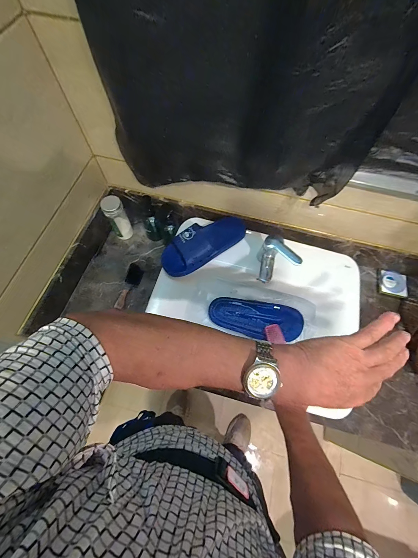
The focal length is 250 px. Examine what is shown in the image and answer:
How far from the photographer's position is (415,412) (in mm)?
679

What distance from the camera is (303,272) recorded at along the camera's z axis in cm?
72.0

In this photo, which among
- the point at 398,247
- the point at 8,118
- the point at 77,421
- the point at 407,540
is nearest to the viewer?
the point at 77,421

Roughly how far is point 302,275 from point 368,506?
1379 mm

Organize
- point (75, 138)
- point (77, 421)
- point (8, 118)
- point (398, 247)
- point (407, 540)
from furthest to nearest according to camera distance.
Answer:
point (407, 540) > point (398, 247) > point (75, 138) > point (8, 118) > point (77, 421)

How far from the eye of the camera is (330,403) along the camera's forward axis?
28.7 cm

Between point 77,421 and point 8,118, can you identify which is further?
point 8,118

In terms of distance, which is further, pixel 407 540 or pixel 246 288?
pixel 407 540

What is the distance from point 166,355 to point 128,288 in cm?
54.7

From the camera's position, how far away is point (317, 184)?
1.859ft

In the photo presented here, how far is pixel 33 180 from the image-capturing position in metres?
0.600

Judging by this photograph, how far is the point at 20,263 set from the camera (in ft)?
1.855

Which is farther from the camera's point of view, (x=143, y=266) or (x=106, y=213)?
(x=143, y=266)

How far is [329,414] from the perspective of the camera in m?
0.612

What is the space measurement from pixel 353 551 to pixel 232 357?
10.30 inches

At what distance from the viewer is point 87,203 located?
0.727m

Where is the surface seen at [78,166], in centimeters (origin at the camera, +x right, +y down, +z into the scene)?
(-35.4, -30.6, 67.8)

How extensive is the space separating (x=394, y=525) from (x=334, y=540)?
1.404 metres

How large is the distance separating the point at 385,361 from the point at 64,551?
34.7 centimetres

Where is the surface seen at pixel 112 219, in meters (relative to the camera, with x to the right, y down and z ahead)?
(-0.291, -0.181, 0.756)

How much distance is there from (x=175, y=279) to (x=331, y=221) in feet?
1.592

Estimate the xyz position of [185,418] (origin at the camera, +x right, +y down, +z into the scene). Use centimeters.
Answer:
(-11.9, 69.0, 124.3)

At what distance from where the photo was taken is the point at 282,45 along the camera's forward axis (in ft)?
1.187
